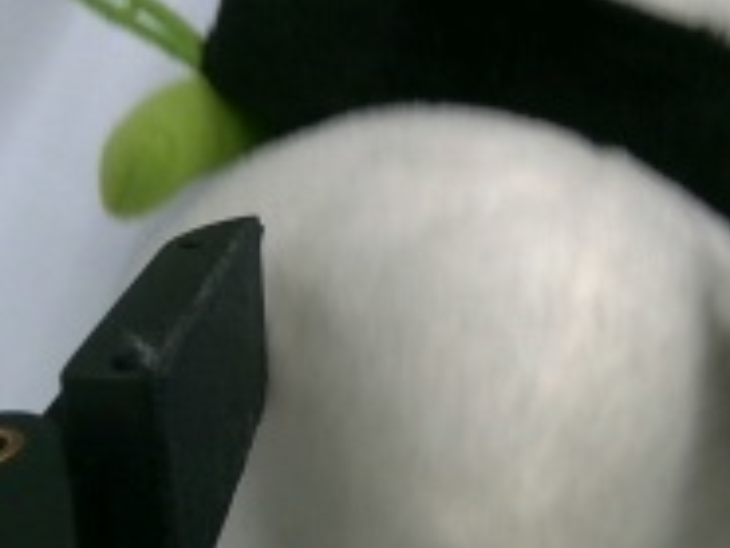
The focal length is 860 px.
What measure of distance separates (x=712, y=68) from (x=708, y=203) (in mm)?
24

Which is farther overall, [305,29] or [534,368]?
[305,29]

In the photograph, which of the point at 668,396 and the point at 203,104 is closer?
the point at 668,396

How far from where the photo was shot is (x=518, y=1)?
0.150m

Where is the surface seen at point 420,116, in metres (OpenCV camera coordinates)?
(0.010, -0.027, 0.143)

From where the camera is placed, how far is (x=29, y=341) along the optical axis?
240mm

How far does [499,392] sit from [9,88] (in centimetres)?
22.0

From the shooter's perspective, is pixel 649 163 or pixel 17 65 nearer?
pixel 649 163

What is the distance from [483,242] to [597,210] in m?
0.019

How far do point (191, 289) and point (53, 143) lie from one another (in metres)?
0.202

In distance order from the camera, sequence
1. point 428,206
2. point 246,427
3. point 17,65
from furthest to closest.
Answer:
1. point 17,65
2. point 428,206
3. point 246,427

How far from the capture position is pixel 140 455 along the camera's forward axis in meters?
0.073

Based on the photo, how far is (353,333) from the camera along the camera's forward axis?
0.122 m

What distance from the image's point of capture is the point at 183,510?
7.7cm

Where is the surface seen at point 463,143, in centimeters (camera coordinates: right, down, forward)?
(1.6, -2.1, 13.4)

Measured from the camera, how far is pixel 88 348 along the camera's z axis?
76 mm

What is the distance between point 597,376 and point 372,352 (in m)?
0.031

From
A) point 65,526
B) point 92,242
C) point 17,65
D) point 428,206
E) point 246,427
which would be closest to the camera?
point 65,526

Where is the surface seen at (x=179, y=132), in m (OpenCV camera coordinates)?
(-0.034, -0.027, 0.163)

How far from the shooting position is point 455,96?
0.151 m

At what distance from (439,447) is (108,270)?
0.158 metres

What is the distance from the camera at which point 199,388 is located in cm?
8.1

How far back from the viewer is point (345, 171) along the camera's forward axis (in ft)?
0.453
